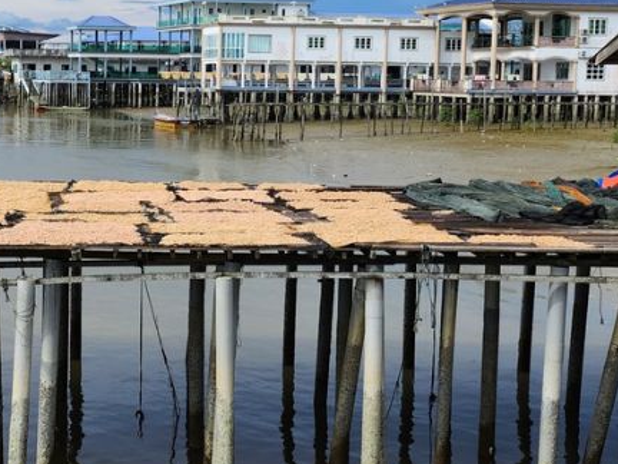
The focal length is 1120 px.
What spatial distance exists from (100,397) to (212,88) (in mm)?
56541

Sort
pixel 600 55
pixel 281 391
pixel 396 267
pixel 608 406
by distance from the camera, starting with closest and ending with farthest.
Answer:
pixel 608 406
pixel 281 391
pixel 600 55
pixel 396 267

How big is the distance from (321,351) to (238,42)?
187 ft

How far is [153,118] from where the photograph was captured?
7706cm

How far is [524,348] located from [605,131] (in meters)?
45.0

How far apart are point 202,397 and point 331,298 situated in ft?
7.48

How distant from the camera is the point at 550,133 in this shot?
58.8 metres

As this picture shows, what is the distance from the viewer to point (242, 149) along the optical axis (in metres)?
55.4

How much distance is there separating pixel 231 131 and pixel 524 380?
4929 cm

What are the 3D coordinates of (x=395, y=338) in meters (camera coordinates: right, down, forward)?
(1.43, 1.77, 19.17)

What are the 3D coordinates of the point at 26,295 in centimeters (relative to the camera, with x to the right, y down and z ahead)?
(-287, 66, 1123)

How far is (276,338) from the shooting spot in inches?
764

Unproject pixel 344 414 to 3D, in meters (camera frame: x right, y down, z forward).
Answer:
(0.37, 1.98, 12.49)

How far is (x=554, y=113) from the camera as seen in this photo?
63.5 meters

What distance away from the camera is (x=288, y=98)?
68858mm

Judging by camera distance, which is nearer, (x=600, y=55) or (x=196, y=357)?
(x=196, y=357)

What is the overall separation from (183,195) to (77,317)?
231 centimetres

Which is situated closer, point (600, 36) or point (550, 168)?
point (550, 168)

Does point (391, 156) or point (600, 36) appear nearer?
point (391, 156)

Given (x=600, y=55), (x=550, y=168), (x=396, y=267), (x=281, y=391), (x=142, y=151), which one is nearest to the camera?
(x=281, y=391)

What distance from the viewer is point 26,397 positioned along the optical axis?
37.9 feet

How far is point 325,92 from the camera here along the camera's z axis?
69.5 meters

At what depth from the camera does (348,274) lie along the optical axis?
11.8 m
